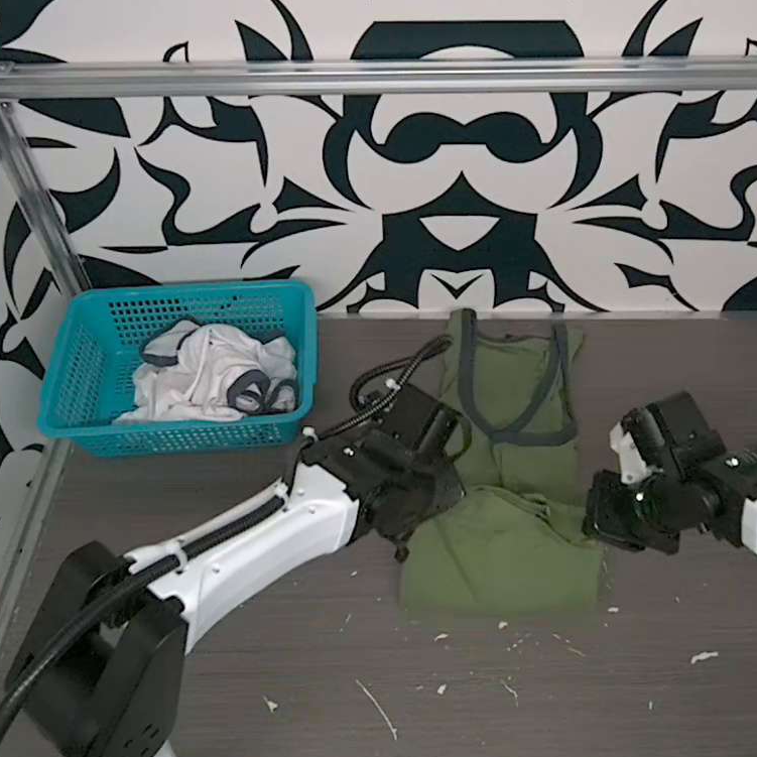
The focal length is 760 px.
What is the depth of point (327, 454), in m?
0.634
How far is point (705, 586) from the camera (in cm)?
94.6
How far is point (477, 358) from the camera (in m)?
1.176
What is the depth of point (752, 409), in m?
1.117
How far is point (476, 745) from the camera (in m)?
0.825
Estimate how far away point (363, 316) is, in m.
1.276
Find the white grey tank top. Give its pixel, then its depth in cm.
(187, 371), 103.3 cm
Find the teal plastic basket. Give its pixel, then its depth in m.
(94, 348), 1.127 m
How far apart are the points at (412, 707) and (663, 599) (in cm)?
33.2
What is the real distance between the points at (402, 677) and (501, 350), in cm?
53.0
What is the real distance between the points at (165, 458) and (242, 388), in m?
0.181
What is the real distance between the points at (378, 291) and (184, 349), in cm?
34.2
